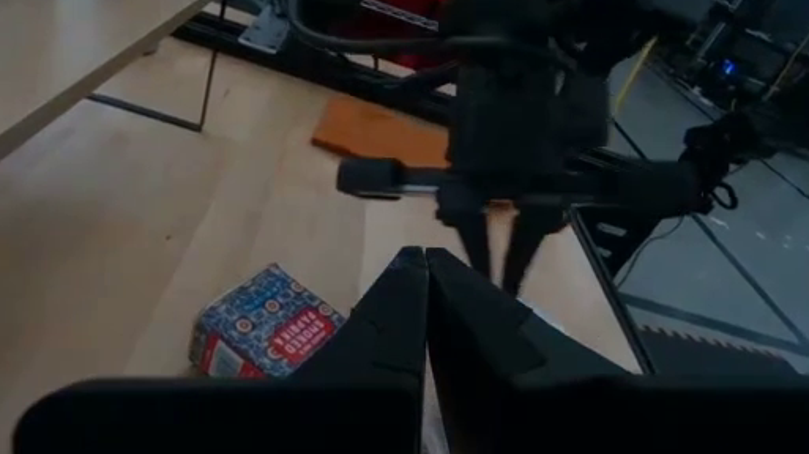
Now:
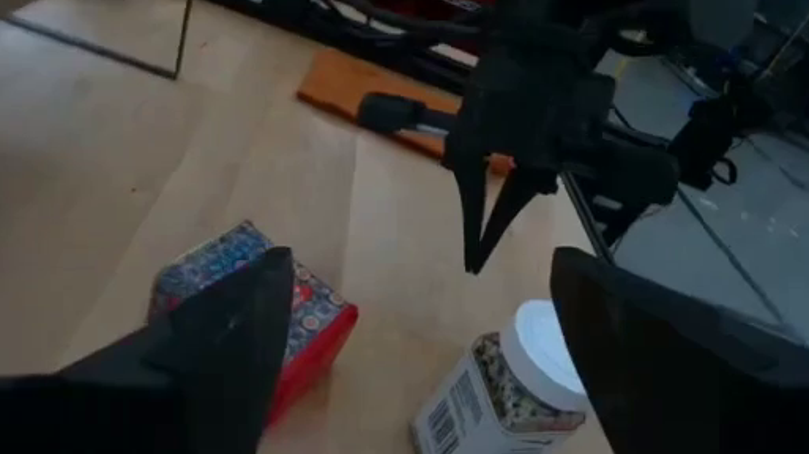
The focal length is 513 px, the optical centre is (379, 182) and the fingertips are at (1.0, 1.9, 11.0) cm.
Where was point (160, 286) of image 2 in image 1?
[200, 325]
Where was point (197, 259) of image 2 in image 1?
[232, 300]
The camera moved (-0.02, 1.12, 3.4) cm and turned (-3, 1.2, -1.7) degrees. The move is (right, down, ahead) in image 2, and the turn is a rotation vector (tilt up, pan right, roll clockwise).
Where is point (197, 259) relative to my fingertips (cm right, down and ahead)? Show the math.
Match in image 1: (232, 300)
Lens distortion: small
Corrected for the turn = (232, 300) rotated by (3, -1.2, 1.7) degrees = (219, 268)
Disparity in x = 219 - 197 = 22 px
Pixels from centre = 219 - 379 = -160 px
Depth = (focal length · move right - pixels from centre · move ahead) / disparity = (513 · (-0.02) - (-160) · 3.4) / 22 = (-10.26 - (-544)) / 22 = 533.74 / 22 = 24.3 cm
Right of the camera = (x - centre x) · depth / focal length = (197 - 379) · 24.3 / 513 = -8.6 cm
Down from the camera = (y - centre y) · depth / focal length = (259 - 182) · 24.3 / 513 = 3.6 cm
Offset = (right, down, depth) - fingertips = (-8.6, 3.6, 24.3) - (1.0, 1.9, 11.0) = (-9.6, 1.7, 13.3) cm
Between the fingers? no
